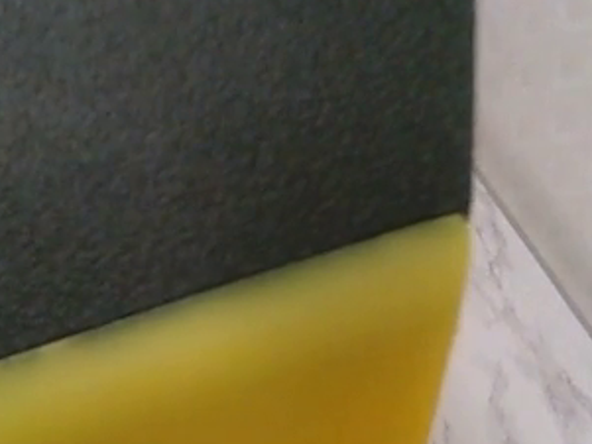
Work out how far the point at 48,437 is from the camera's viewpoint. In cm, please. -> Approx. 4.7cm
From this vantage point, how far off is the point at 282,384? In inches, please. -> Approx. 1.9in
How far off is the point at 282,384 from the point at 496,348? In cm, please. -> Approx. 56.3cm
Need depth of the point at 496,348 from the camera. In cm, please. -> Approx. 58.6cm
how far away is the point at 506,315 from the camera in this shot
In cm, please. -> Approx. 61.9cm
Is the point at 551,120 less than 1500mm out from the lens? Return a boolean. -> True
